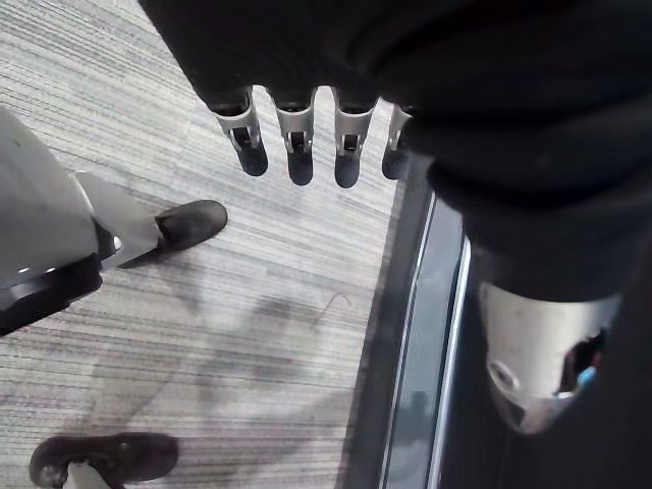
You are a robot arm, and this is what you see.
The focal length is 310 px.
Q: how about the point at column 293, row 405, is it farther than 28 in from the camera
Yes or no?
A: No.
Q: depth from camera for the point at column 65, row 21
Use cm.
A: About 42.4 cm.
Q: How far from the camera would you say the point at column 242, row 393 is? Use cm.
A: About 51.1 cm.
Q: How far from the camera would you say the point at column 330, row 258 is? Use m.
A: About 0.592 m.
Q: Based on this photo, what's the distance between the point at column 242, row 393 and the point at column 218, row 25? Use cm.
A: About 54.2 cm.
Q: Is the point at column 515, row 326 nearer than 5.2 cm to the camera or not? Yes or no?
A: No.
